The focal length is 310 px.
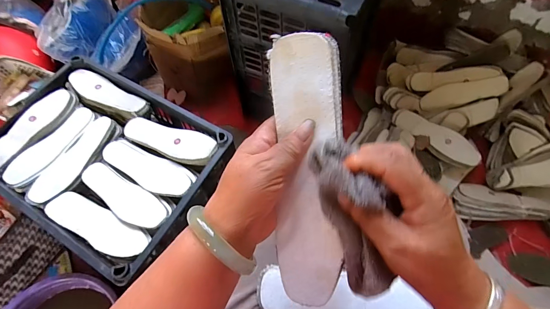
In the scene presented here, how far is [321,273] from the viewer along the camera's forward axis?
265mm

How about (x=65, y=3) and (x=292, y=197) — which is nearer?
(x=292, y=197)

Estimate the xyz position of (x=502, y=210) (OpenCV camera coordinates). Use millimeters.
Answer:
(589, 146, 815)

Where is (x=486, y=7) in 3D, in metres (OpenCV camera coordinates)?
(0.614, -0.427, 0.911)

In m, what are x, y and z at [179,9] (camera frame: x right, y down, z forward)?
(-0.299, -0.454, 0.985)

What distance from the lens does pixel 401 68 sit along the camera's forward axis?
3.292ft

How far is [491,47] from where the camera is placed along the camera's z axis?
0.915 m

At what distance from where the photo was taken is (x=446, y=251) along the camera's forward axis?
0.682 feet

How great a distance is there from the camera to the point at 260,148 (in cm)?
26.8

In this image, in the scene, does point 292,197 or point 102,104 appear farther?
point 102,104

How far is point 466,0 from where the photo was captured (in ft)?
2.995

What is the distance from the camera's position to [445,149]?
863mm

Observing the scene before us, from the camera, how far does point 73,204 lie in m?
0.644

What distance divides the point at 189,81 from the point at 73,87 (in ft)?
1.003

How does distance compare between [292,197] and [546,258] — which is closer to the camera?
[292,197]

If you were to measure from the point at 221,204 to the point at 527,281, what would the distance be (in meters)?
0.901

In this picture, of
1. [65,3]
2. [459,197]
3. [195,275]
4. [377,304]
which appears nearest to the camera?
[195,275]

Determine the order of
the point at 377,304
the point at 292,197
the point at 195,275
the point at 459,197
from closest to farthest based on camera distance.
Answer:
the point at 195,275, the point at 292,197, the point at 377,304, the point at 459,197

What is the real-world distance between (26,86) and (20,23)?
0.196 metres

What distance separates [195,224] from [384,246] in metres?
0.146

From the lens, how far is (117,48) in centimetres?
93.9

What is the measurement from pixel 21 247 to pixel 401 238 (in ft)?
2.801

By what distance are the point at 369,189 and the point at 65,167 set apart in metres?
0.693
